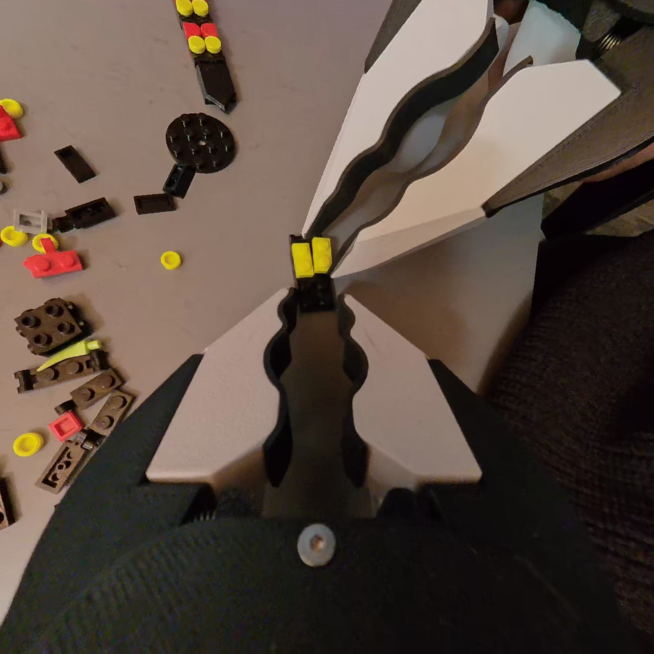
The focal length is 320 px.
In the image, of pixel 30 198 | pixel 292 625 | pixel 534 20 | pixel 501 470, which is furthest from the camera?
pixel 30 198

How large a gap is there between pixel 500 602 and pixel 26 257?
0.592 ft

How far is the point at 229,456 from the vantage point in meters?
0.067

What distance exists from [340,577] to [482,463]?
3.7cm

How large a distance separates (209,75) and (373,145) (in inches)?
4.15

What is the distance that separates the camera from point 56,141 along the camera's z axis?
142mm

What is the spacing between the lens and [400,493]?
6.1 centimetres

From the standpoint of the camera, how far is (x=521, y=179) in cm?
9.8

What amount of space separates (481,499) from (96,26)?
0.253 m

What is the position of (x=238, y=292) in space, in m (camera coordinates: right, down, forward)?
(-0.041, -0.016, 0.148)

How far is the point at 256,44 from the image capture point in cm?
18.2

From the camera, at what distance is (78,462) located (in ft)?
0.375

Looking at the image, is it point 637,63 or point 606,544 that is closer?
point 637,63

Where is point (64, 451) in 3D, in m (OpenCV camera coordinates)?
(-0.094, 0.045, 0.114)

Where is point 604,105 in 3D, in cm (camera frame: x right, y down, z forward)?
(7.4, -5.9, 8.7)

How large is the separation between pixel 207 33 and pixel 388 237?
0.493 feet

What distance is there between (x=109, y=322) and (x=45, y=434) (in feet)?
0.151

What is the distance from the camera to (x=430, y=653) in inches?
1.60

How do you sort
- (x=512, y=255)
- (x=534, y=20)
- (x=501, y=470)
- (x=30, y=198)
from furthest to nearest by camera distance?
(x=512, y=255) → (x=30, y=198) → (x=534, y=20) → (x=501, y=470)

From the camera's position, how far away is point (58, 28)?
15.3 centimetres

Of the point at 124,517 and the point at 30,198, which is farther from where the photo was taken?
the point at 30,198

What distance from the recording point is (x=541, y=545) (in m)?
0.054
